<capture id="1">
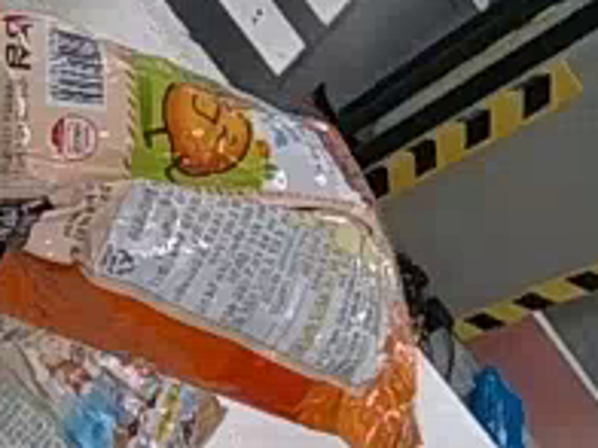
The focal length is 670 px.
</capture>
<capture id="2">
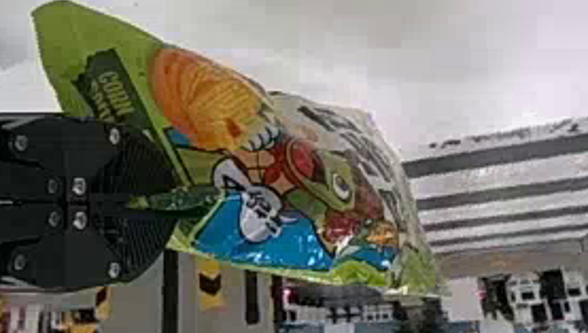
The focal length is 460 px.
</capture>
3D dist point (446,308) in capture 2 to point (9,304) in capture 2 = 8.08 metres
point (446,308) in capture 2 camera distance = 8.19 metres
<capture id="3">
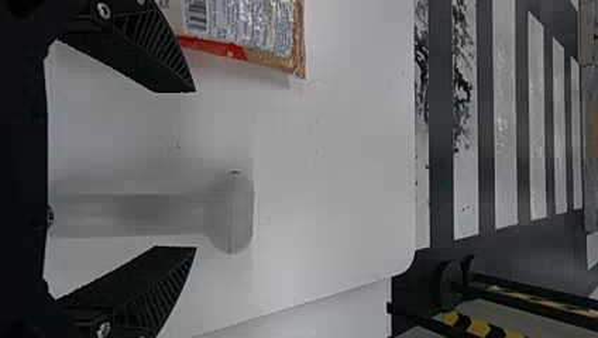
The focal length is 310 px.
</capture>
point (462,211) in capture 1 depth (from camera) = 2.30 metres
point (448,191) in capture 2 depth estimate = 3.36 metres
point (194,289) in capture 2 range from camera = 2.32 metres
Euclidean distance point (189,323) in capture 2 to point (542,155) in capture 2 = 2.24 metres
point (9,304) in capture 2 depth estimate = 8.56 metres
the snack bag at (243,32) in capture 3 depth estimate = 0.28 metres
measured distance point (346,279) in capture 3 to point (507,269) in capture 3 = 3.05 metres
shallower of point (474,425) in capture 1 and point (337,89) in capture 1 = point (474,425) in capture 1
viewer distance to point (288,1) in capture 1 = 2.82 metres
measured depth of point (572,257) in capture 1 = 2.27 metres
